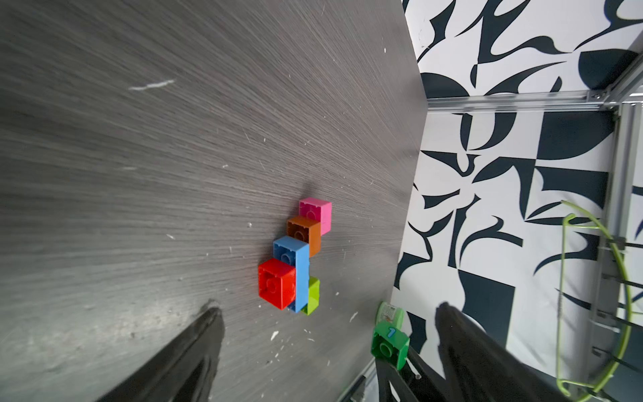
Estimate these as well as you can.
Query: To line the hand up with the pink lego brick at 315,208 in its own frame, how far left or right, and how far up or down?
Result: left by 1.2 cm and down by 3.4 cm
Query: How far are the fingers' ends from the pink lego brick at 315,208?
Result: about 15.0 cm
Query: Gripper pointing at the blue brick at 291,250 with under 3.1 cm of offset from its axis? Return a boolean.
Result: false
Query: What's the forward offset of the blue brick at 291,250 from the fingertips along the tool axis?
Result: about 10.4 cm
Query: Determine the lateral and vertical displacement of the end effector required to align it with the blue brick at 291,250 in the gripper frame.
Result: left by 3.4 cm and down by 5.2 cm
